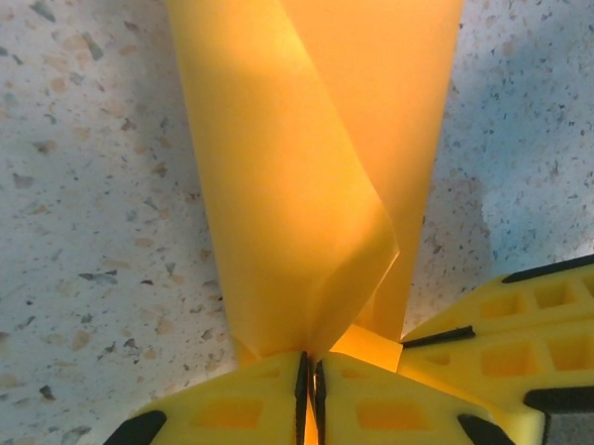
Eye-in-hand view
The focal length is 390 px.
Which one is more in the foreground, the spot at pixel (380, 229) or the spot at pixel (5, 34)?

The spot at pixel (5, 34)

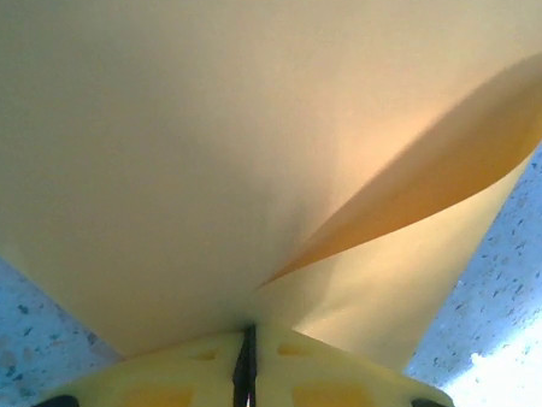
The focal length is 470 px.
Which one is more in the foreground, the spot at pixel (243, 131) or the spot at pixel (435, 135)?

The spot at pixel (243, 131)

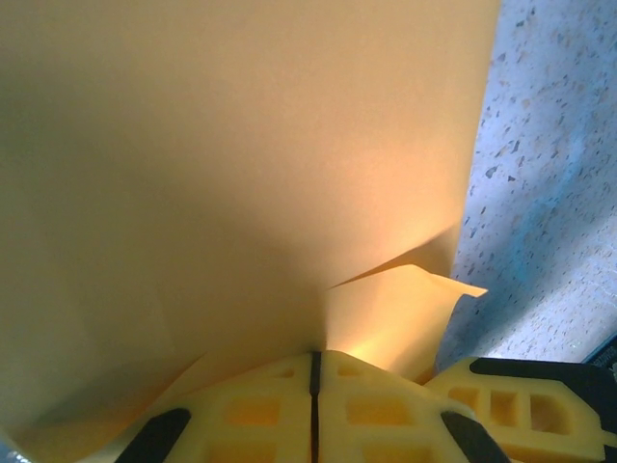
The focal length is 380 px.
Which one is more in the foreground, the spot at pixel (469, 386) or the spot at pixel (323, 223)?

The spot at pixel (323, 223)

